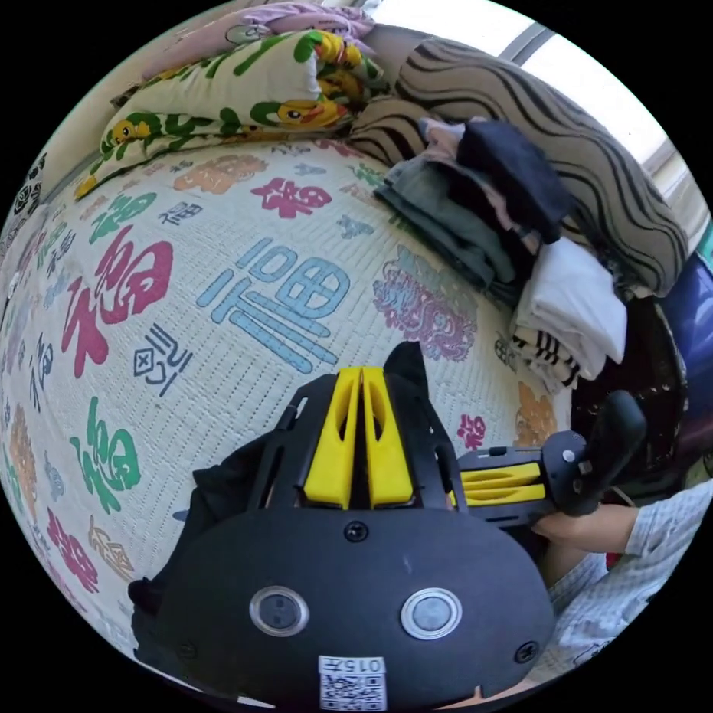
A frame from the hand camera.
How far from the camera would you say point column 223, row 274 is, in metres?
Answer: 0.251 metres.
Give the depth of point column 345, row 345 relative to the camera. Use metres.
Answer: 0.270 metres.
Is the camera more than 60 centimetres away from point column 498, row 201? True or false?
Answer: False.
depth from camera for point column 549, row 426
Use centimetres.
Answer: 35.1 centimetres.
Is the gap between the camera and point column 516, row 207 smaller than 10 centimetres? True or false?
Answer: False.
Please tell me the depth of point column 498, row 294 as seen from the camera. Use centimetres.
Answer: 41.7 centimetres.
